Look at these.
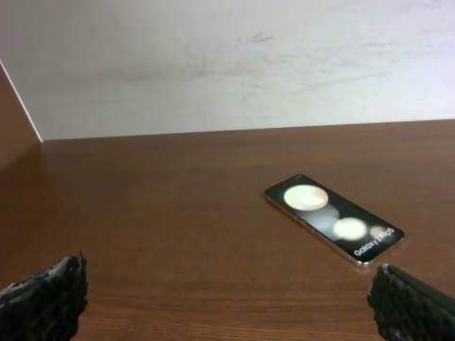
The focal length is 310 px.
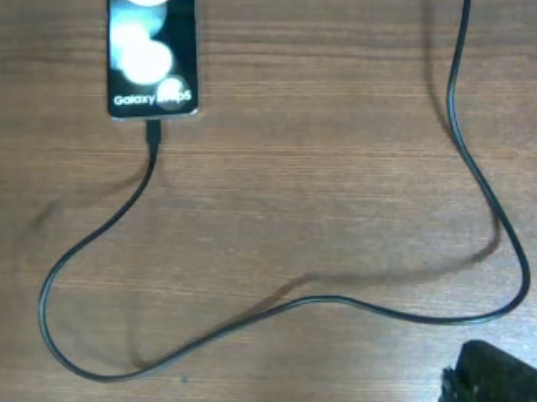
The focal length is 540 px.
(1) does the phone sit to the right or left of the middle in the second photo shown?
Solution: Left.
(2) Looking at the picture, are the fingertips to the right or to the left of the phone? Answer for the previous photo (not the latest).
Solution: Left.
